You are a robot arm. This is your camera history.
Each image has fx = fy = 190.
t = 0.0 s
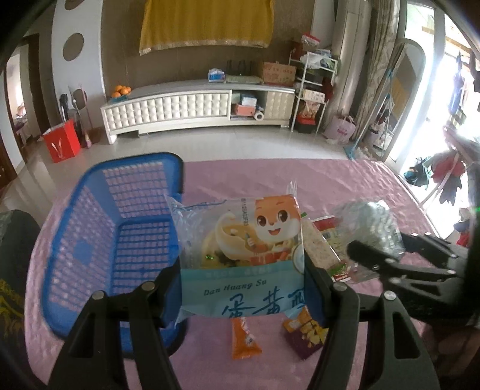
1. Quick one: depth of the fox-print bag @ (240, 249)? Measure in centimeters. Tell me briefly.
Maybe 9.5cm.
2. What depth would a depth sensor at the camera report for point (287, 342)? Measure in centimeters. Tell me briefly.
I'd estimate 19.5cm.
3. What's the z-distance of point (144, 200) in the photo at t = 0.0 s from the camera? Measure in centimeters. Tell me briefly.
About 29.4cm from the camera.
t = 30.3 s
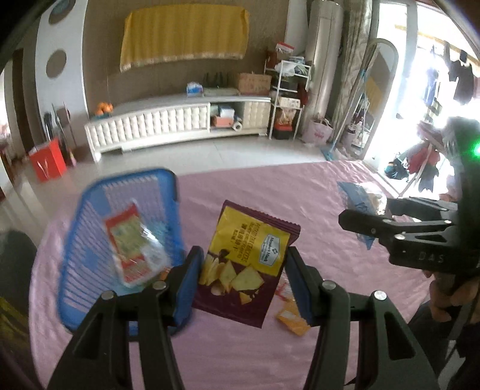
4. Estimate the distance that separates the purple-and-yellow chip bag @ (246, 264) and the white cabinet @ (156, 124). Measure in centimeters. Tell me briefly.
The distance is about 158.0cm.
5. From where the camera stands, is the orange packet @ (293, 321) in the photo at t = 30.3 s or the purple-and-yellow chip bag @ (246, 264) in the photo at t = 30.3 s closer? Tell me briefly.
The nearer one is the purple-and-yellow chip bag.
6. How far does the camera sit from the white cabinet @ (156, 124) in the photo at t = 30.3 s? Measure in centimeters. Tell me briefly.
Depth: 132.9cm.
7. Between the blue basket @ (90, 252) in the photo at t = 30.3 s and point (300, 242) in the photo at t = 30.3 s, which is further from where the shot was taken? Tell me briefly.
The more distant is point (300, 242) in the photo at t = 30.3 s.
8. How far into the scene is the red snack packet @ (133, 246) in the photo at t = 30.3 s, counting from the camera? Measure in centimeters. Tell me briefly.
I'd estimate 24.8cm.
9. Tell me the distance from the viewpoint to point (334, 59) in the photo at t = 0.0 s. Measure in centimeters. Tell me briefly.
113.2cm, roughly.
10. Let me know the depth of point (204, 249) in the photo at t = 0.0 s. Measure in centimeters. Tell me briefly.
About 9.4cm.
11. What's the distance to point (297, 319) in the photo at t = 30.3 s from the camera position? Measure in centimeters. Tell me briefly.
24.4cm, roughly.
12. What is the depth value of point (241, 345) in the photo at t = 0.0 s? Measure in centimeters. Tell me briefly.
Estimated at 17.9cm.
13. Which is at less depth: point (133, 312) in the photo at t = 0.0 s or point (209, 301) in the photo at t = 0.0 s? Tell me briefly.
Point (133, 312) in the photo at t = 0.0 s is nearer.
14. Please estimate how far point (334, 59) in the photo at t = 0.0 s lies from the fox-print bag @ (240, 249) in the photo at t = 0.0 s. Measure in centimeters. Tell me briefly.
I'd say 185.8cm.
